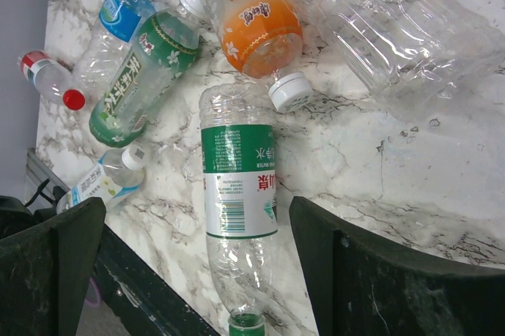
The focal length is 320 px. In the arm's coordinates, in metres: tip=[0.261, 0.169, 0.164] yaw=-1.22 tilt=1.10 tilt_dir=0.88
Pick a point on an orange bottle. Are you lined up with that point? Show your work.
Orange bottle: pixel (251, 10)
Where the gripper would land if lowered vertically: (332, 184)
Error right in the image ≈ -0.030 m
Error up in the image ≈ 0.130 m
Image right, in the arm's axes = (cos(yaw), sin(yaw)) = (cos(-1.22), sin(-1.22)) = (0.344, -0.939)
Image up, in the arm's axes = (-sin(yaw), cos(yaw)) = (0.939, 0.344)
Move = error right × image right + error up × image up = -0.030 × (0.344, -0.939) + 0.130 × (0.939, 0.344) = (0.112, 0.073) m
Target = tip + move = (0.261, 0.169) + (0.112, 0.073) = (0.373, 0.242) m
Length of the move = √(0.112² + 0.073²) = 0.134 m
Lined up (within 0.02 m)? 0.134 ≥ 0.02, so no
